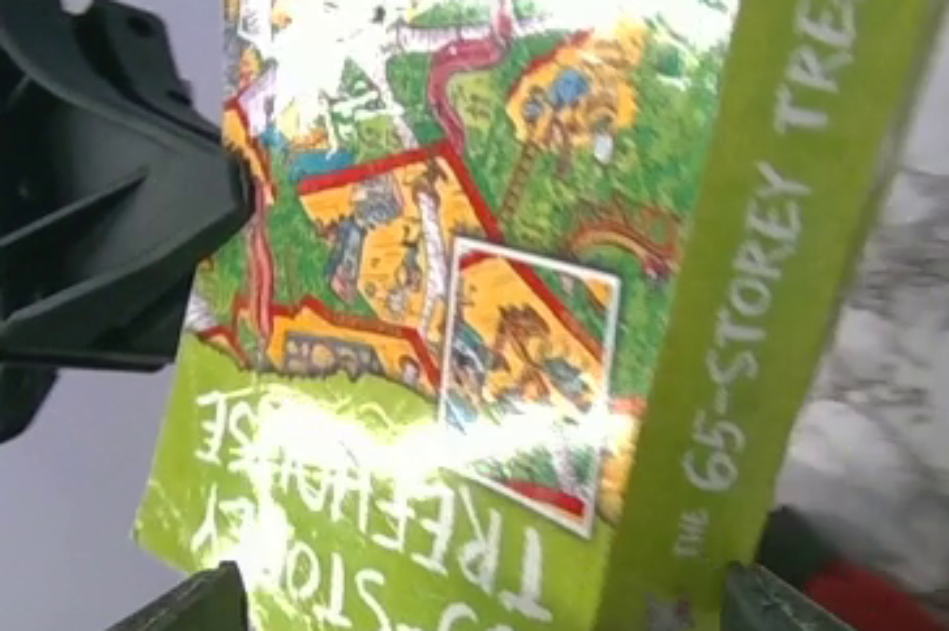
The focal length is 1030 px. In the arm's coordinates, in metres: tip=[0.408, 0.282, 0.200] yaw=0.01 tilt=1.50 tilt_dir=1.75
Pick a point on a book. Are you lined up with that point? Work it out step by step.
Book: at (572, 87)
Spot straight below the gripper: (555, 597)
Gap right in the picture ≈ 0.045 m
Gap up in the picture ≈ 0.056 m
Picture right, in the arm's axes = (cos(yaw), sin(yaw)) = (cos(0.01), sin(0.01)) = (1.000, 0.010)
Picture up, in the arm's axes = (-sin(yaw), cos(yaw)) = (-0.010, 1.000)
Move = gap right × picture right + gap up × picture up = 0.045 × (1.000, 0.010) + 0.056 × (-0.010, 1.000) = (0.044, 0.056) m
New position = tip + move = (0.408, 0.282) + (0.044, 0.056) = (0.452, 0.338) m
Length of the move = √(0.044² + 0.056²) = 0.071 m
Lined up (within 0.02 m)? 0.071 ≥ 0.02, so no
